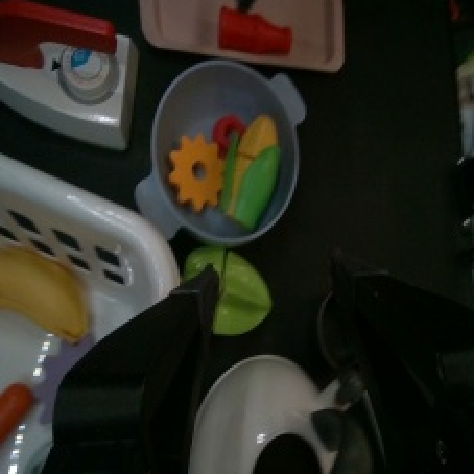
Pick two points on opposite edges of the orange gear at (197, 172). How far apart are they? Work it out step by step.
Actual span ≈ 4.2 cm
Edge pixels: (172, 172), (222, 172)
Span in the image = 222 - 172 = 50 px
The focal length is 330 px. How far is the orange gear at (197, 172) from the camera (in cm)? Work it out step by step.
Depth = focal length × actual span / span in the image = 330 × 4.2 / 50 = 27.7 cm
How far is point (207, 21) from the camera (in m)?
0.320
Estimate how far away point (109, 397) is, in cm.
6.9
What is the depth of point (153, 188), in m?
0.240
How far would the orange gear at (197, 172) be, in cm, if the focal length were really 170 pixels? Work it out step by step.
Depth = focal length × actual span / span in the image = 170 × 4.2 / 50 = 14.3 cm
